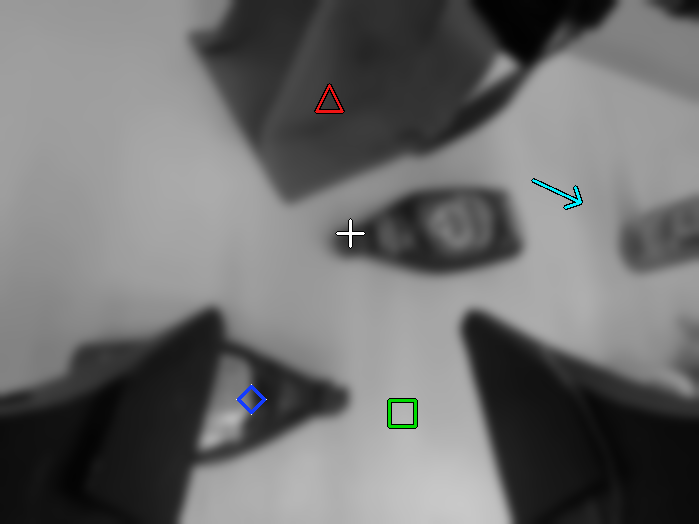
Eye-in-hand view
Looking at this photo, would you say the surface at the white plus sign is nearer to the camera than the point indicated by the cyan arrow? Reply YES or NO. YES
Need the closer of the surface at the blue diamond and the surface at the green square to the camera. Should be the surface at the blue diamond.
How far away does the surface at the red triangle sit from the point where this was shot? 36.2 cm.
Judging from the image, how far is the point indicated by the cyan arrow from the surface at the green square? About 39.1 cm.
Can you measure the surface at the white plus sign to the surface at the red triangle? Estimated: 12.1 cm.
